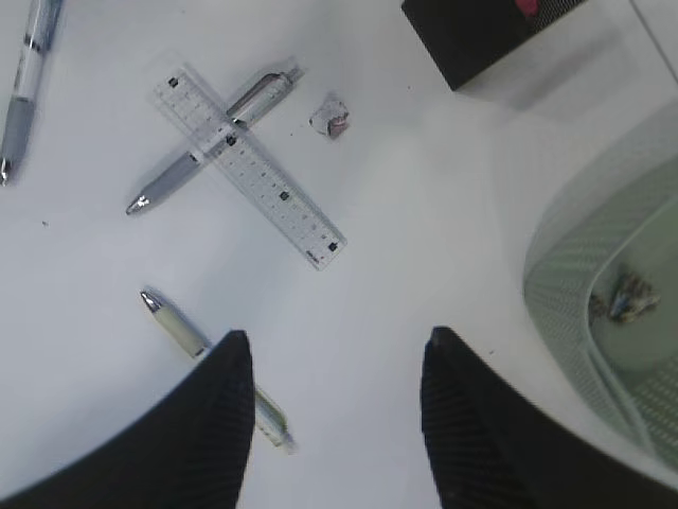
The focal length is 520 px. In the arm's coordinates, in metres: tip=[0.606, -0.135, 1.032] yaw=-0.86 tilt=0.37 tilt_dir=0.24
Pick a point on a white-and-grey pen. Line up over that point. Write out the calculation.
White-and-grey pen: at (43, 16)
Where the gripper would land: (268, 237)
Offset right in the picture ~ -0.135 m
Offset up in the picture ~ 0.140 m
Picture right, in the arm's axes = (cos(yaw), sin(yaw)) = (cos(-0.86), sin(-0.86)) = (0.652, -0.758)
Picture up, in the arm's axes = (-sin(yaw), cos(yaw)) = (0.758, 0.652)
Move = offset right * picture right + offset up * picture up = -0.135 * (0.652, -0.758) + 0.140 * (0.758, 0.652) = (0.018, 0.194) m
New position = tip + move = (0.606, -0.135) + (0.018, 0.194) = (0.624, 0.059) m
Distance to move = sqrt(0.018**2 + 0.194**2) = 0.195 m
Lined up already (within 0.02 m)? 0.195 >= 0.02, so no
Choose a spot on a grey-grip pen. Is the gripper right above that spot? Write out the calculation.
Grey-grip pen: at (273, 87)
Where the gripper would land: (268, 237)
Offset right in the picture ~ 0.005 m
Offset up in the picture ~ 0.100 m
Picture right, in the arm's axes = (cos(yaw), sin(yaw)) = (cos(-0.86), sin(-0.86)) = (0.652, -0.758)
Picture up, in the arm's axes = (-sin(yaw), cos(yaw)) = (0.758, 0.652)
Move = offset right * picture right + offset up * picture up = 0.005 * (0.652, -0.758) + 0.100 * (0.758, 0.652) = (0.079, 0.061) m
New position = tip + move = (0.606, -0.135) + (0.079, 0.061) = (0.685, -0.074) m
Distance to move = sqrt(0.079**2 + 0.061**2) = 0.100 m
Lined up (within 0.02 m)? 0.100 >= 0.02, so no
